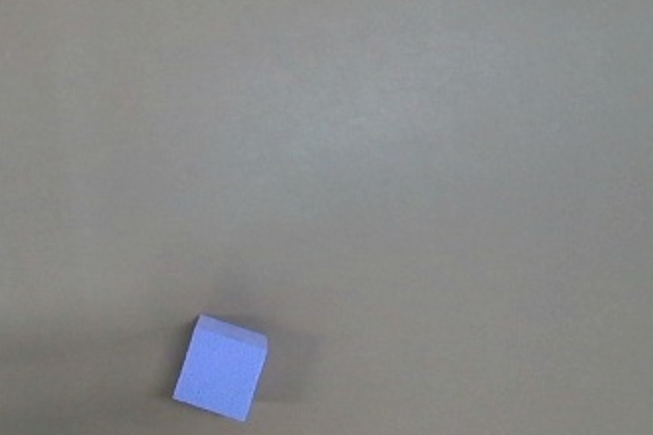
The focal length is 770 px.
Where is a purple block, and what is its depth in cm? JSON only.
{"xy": [226, 358], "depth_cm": 59.8}
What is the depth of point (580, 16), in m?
0.644
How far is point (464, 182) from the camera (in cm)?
64.9
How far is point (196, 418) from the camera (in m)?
0.656
